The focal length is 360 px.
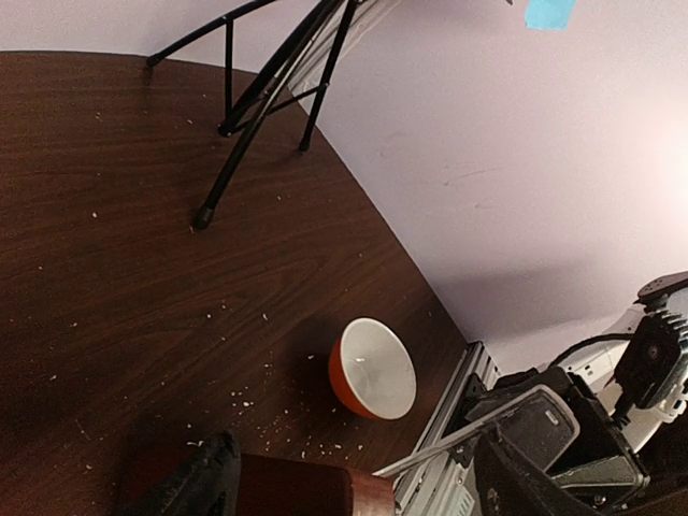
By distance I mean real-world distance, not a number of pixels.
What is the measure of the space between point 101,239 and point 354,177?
0.516 m

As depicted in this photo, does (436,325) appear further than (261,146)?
Yes

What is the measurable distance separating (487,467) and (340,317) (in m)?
0.391

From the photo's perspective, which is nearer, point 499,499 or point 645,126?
point 499,499

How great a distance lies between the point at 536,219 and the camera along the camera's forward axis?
0.627 meters

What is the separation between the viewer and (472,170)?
661 mm

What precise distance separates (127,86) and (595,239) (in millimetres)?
814

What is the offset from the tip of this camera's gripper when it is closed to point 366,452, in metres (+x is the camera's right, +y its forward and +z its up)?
(0.012, 0.280, -0.155)

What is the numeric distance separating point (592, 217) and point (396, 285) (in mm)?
397

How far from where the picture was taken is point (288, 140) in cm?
60.7

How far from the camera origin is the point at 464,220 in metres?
0.693

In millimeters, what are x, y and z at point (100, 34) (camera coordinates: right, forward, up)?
(-360, 351, 332)

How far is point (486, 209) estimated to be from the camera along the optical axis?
0.668 meters

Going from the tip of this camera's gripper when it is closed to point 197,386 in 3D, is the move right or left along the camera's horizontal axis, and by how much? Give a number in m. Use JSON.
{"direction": "left", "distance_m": 0.137}

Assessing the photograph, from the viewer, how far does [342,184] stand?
2.171ft

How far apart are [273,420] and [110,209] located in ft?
0.860

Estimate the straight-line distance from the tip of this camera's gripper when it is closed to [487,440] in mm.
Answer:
36

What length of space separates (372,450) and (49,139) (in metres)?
0.497

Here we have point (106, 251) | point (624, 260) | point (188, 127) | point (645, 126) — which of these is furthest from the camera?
point (624, 260)

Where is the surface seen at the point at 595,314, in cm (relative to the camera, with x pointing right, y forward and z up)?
(48.2, 61.1, -9.2)

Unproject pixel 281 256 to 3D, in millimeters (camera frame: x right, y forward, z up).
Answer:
(-91, 445, 15)

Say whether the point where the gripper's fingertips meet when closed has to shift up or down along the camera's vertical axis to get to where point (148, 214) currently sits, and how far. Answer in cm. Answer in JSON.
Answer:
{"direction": "up", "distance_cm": 10.8}

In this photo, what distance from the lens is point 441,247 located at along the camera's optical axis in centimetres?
73.1

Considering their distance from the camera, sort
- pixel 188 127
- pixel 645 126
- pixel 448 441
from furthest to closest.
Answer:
pixel 645 126, pixel 188 127, pixel 448 441

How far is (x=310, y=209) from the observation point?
0.544m

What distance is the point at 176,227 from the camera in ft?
1.147

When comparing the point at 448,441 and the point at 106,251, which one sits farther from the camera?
the point at 106,251
